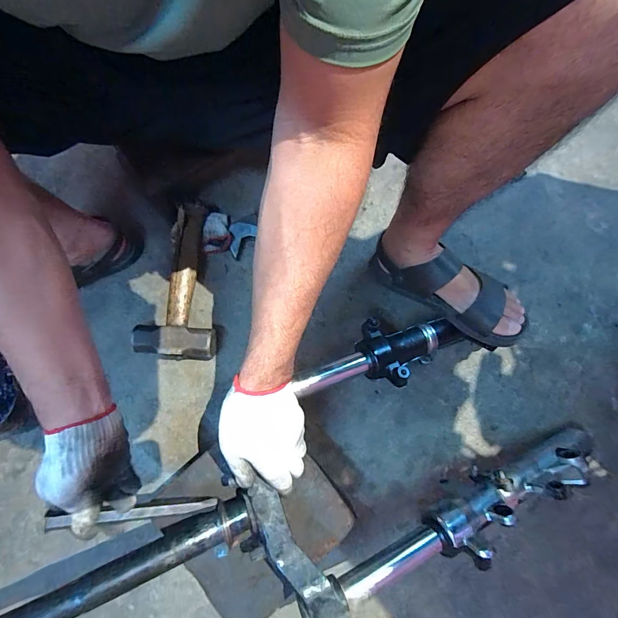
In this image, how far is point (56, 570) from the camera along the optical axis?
0.512m

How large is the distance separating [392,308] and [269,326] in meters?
0.330

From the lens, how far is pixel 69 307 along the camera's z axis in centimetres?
34.0

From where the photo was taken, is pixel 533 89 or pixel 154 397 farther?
pixel 154 397

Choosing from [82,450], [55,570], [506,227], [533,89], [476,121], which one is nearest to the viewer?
[533,89]

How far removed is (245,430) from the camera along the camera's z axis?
0.365 metres

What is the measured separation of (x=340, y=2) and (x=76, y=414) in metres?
0.393

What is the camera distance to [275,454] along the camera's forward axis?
0.371m

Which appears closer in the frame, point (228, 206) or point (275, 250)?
point (275, 250)

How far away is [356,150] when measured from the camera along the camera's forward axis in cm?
25.7

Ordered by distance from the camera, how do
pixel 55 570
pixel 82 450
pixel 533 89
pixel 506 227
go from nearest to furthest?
pixel 533 89 → pixel 82 450 → pixel 55 570 → pixel 506 227

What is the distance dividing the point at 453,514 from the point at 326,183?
0.427 m

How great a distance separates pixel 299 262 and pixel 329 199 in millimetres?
57

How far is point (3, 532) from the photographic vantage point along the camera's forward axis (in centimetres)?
53.1

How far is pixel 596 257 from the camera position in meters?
0.660

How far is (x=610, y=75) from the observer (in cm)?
19.2

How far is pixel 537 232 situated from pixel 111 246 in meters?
0.776

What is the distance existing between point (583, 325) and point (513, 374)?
167 mm

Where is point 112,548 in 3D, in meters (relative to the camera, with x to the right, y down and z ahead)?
(-0.295, 0.359, 0.523)

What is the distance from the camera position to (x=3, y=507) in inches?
21.24

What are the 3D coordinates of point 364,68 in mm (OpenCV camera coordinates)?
(34, -150, 218)

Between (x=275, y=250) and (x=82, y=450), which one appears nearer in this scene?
(x=275, y=250)

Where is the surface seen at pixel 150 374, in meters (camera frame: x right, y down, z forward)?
(-0.264, 0.110, 0.581)
